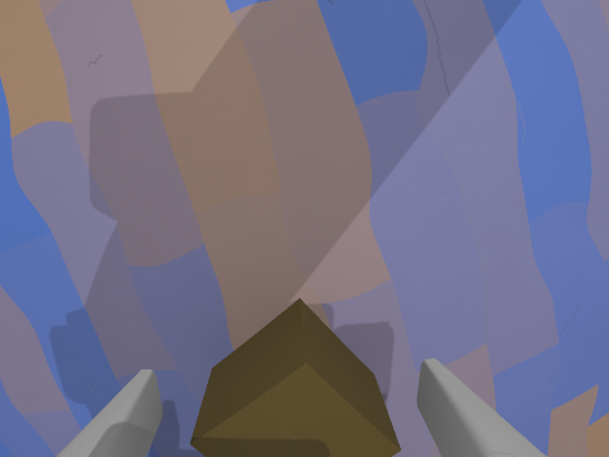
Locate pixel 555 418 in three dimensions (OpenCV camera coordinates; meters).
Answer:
(0.123, 0.091, 0.163)

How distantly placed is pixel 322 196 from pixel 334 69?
0.041m

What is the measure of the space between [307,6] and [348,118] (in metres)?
0.039

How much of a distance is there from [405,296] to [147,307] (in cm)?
9.2

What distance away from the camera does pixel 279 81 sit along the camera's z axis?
12.5cm

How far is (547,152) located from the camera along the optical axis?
13.4 cm

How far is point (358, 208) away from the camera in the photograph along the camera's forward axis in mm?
136

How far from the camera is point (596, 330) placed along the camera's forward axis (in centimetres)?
15.3

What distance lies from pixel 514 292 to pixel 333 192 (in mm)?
81

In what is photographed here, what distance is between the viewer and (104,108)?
124 millimetres

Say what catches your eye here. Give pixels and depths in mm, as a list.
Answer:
- cube (293,396): 101 mm

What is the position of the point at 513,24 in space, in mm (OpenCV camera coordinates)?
(75, -72, 124)

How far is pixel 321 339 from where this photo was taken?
12.6cm

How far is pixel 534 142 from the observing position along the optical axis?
13.3 cm

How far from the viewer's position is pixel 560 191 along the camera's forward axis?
0.452ft
